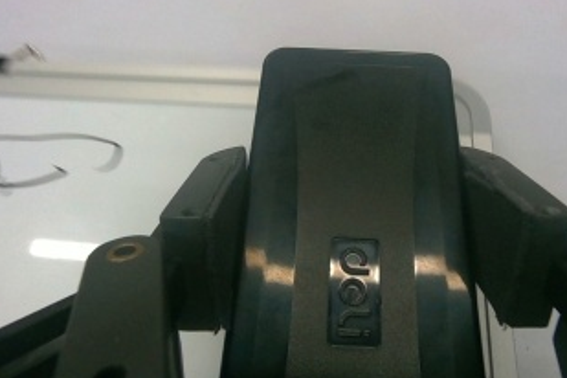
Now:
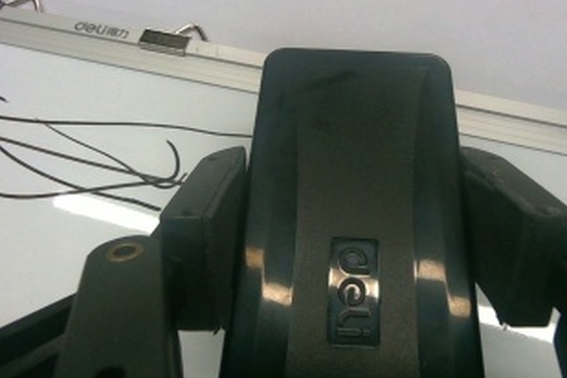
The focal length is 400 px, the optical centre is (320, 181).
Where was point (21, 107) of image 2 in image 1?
out of view
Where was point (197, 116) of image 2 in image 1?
[20, 126]
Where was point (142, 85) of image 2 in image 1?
out of view
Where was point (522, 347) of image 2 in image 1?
hidden
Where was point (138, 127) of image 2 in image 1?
out of view
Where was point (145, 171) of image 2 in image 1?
out of view
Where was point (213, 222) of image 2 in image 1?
on the gripper
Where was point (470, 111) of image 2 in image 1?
hidden
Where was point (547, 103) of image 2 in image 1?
hidden
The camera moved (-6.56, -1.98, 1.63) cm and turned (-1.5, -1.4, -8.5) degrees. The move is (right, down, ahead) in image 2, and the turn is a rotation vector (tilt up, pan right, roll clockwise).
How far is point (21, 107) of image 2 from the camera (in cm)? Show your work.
Same point in image 1: out of view, so can't triangulate
Depth by eye ≈ 14.3 cm
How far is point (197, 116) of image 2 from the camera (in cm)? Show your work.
Same point in image 1: (20, 126)
Lens distortion: small
Without the rotation = (20, 126) rotated by (1.5, 1.4, 8.5) degrees = (45, 74)
Disparity in x = 45 - 197 = -152 px
Pixels from centre = 45 - 320 = -275 px
Depth = (focal length × move right - pixels from centre × move ahead) / disparity = (400 × (-6.56) - (-275) × 1.63) / (-152) = (-2624 - (-448.25)) / (-152) = -2175.75 / (-152) = 14.3 cm
